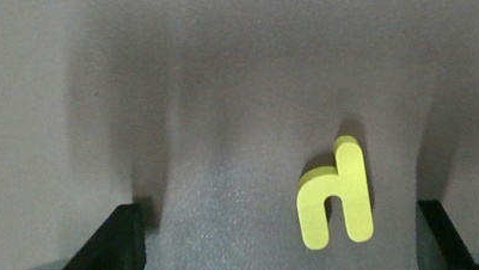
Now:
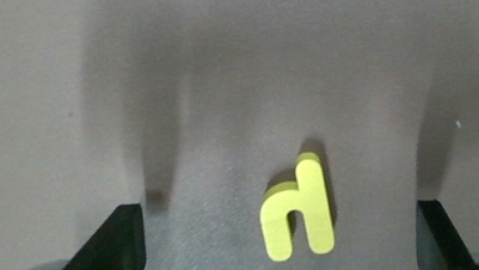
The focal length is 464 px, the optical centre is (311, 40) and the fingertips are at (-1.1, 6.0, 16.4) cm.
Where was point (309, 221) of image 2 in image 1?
[347, 208]
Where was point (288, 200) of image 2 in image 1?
[326, 185]
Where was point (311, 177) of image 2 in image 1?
[351, 161]
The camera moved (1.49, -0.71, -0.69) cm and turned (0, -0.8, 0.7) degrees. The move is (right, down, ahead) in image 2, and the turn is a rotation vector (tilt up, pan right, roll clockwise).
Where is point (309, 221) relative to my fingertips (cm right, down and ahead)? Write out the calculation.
Match in image 1: (347, 208)
Lens distortion: small
With the camera's turn undone = (347, 208) rotated by (0, 0.8, -0.7) degrees = (356, 208)
Shift in x = 356 - 309 = 47 px
Pixels from centre = 356 - 311 = 45 px
Depth = (focal length · move right - pixels from centre · move ahead) / shift = (464 · 1.49 - 45 · (-0.69)) / 47 = (691.36 - (-31.05)) / 47 = 722.41 / 47 = 15.4 cm
Right of the camera = (x - centre x) · depth / focal length = (309 - 311) · 15.4 / 464 = -0.1 cm
Down from the camera = (y - centre y) · depth / focal length = (221 - 40) · 15.4 / 464 = 6.0 cm
Offset = (right, down, depth) - fingertips = (-0.1, 6.0, 15.4) - (-1.1, 6.0, 16.4) = (1.0, 0.0, -1.0) cm
Would closing now pinch that exact spot? yes
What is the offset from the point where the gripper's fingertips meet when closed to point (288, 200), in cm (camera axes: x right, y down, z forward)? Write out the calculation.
Match in image 1: (326, 185)
Lens distortion: small
With the camera's turn undone = (326, 185) rotated by (0, 0.8, -0.7) degrees = (334, 185)
Shift in x = 334 - 288 = 46 px
Pixels from centre = 334 - 311 = 23 px
Depth = (focal length · move right - pixels from centre · move ahead) / shift = (464 · 1.49 - 23 · (-0.69)) / 46 = (691.36 - (-15.87)) / 46 = 707.23 / 46 = 15.4 cm
Right of the camera = (x - centre x) · depth / focal length = (288 - 311) · 15.4 / 464 = -0.8 cm
Down from the camera = (y - centre y) · depth / focal length = (200 - 40) · 15.4 / 464 = 5.3 cm
Offset = (right, down, depth) - fingertips = (-0.8, 5.3, 15.4) - (-1.1, 6.0, 16.4) = (0.3, -0.7, -1.0) cm
Would closing now pinch that exact spot? yes
